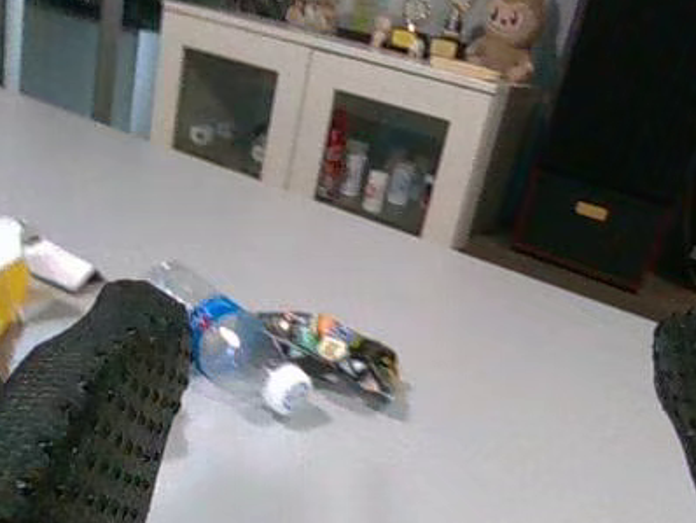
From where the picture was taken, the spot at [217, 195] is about 33.2in away.
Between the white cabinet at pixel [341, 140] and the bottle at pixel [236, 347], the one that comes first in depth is the bottle.
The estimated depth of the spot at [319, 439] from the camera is 16.7in.
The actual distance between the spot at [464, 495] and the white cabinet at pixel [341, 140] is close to 40.0in.
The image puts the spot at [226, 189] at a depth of 34.2in.
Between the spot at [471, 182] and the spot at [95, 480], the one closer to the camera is the spot at [95, 480].
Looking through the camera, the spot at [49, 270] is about 21.1in away.
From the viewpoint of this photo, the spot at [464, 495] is 15.8in away.
